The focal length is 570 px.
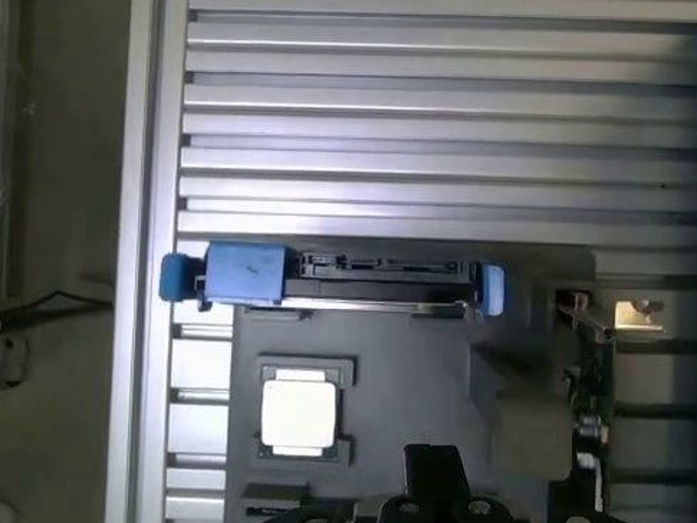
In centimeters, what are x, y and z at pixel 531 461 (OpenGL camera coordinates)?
(6.5, -7.1, -19.7)

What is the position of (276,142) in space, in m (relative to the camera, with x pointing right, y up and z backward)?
(-0.045, 0.075, -0.359)

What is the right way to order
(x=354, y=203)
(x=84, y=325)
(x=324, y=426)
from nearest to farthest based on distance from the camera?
1. (x=324, y=426)
2. (x=354, y=203)
3. (x=84, y=325)

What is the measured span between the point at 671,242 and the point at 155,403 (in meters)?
0.334

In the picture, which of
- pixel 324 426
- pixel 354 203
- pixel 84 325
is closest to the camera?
pixel 324 426

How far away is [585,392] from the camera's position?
0.904 feet

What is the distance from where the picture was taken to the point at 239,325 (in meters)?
0.349

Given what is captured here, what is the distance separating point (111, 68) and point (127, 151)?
1.058 meters

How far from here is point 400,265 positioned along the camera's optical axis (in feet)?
0.632

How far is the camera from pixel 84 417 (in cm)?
125.6

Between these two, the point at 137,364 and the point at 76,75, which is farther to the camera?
the point at 76,75

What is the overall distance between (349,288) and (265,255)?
3.0 centimetres

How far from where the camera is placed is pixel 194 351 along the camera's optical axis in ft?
1.176

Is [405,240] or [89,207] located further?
[89,207]

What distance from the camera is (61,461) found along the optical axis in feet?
4.132

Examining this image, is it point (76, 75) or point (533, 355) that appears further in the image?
point (76, 75)

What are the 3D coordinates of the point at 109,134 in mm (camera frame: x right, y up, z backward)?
(-525, 282, -1272)

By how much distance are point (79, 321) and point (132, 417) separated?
1.006 meters

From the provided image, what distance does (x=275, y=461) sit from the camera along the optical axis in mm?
333

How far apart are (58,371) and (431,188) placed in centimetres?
117.3

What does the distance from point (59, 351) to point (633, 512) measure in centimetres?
122.5

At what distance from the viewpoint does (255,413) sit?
1.128 ft

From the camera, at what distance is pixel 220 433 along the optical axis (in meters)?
0.356
